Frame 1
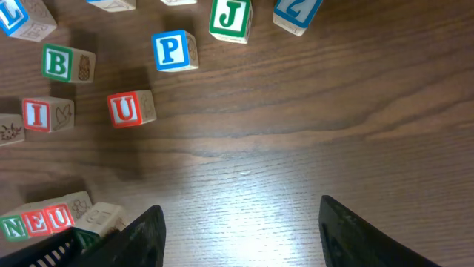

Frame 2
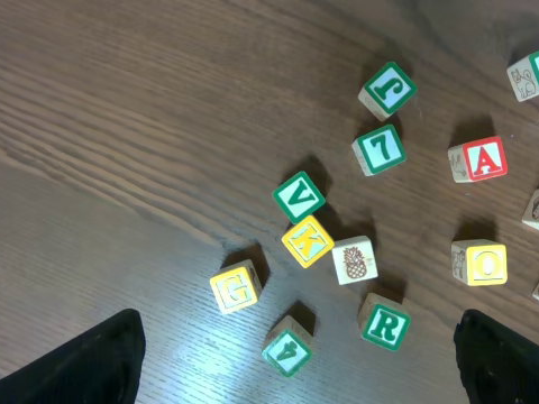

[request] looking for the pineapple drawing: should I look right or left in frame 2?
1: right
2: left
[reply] 1
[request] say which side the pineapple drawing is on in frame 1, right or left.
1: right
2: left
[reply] 2
